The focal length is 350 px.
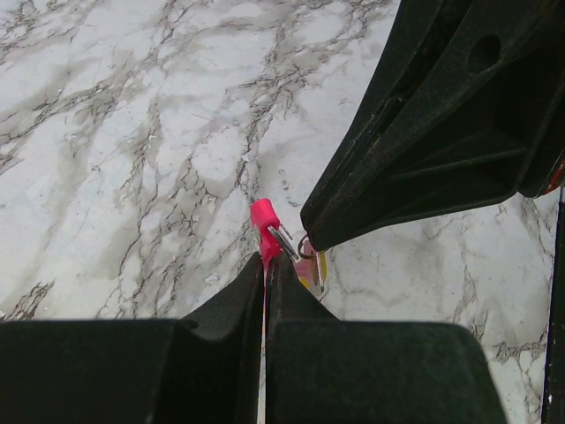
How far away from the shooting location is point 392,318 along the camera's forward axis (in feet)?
0.924

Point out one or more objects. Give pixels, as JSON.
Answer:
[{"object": "yellow key", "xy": [320, 265]}, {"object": "pink keyring", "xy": [262, 217]}]

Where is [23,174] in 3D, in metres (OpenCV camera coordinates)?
(-0.223, -0.036, 0.291)

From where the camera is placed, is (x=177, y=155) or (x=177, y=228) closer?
(x=177, y=228)

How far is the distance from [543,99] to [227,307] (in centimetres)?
10.9

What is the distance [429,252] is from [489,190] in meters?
0.196

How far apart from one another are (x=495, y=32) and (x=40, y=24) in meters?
0.463

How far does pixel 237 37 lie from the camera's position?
16.22 inches

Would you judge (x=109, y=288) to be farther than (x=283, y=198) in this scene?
No

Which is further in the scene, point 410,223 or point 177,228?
point 410,223

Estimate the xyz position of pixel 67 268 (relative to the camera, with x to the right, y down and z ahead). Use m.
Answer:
(-0.166, 0.040, 0.261)

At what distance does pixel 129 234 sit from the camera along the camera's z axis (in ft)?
0.922

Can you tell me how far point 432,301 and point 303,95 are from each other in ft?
0.815

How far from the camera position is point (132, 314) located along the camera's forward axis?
0.254m

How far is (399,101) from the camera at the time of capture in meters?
0.109

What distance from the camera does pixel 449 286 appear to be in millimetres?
302

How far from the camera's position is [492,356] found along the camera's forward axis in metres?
0.279

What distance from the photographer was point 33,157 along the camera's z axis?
0.300 meters
